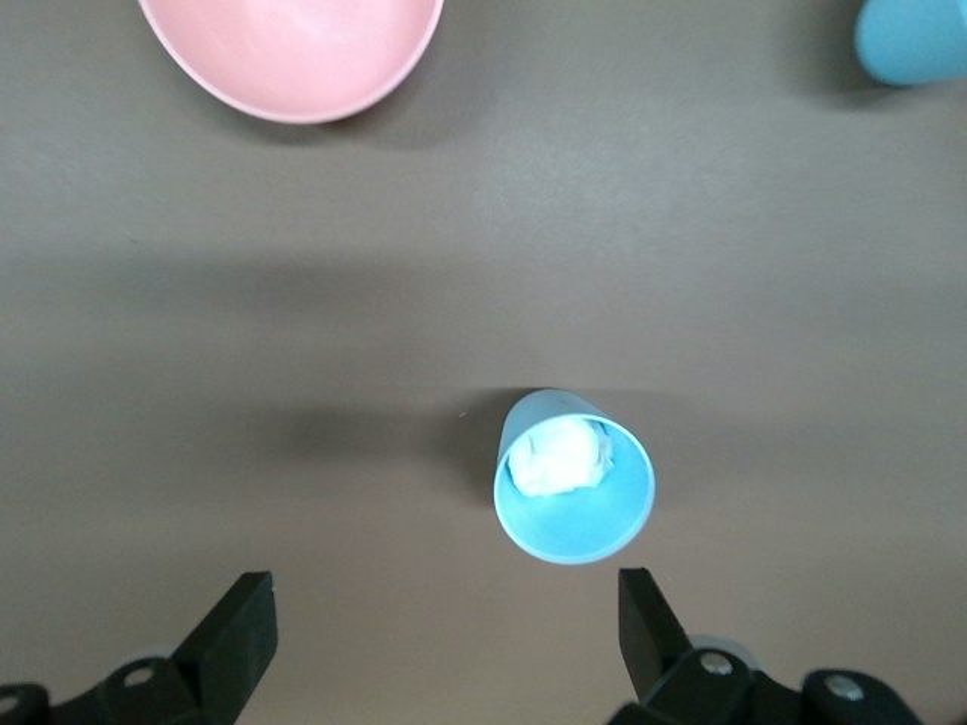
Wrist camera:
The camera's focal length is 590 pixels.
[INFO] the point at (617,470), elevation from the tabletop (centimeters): 3.9
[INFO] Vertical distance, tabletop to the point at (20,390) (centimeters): 0.0
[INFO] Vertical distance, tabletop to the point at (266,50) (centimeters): 1.8
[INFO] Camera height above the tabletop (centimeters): 33.3
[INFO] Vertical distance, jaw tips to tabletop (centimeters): 18.7
